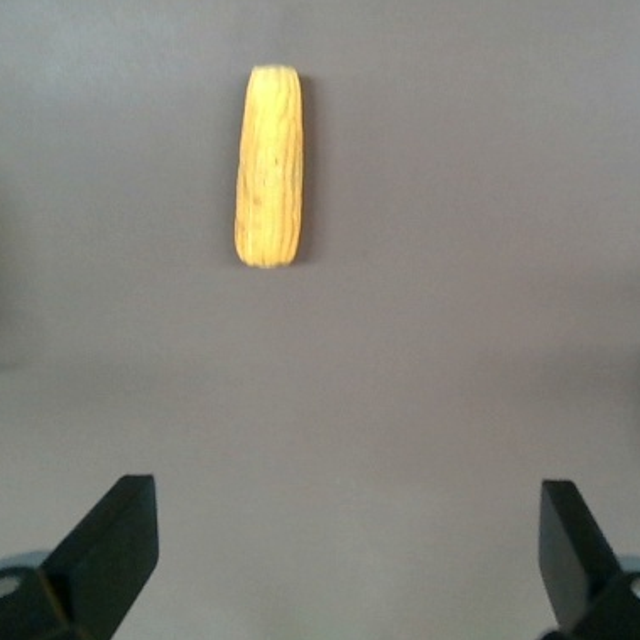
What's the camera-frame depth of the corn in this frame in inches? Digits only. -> 19.4
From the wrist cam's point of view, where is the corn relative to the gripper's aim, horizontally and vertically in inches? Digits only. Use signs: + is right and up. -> -3.2, 4.4
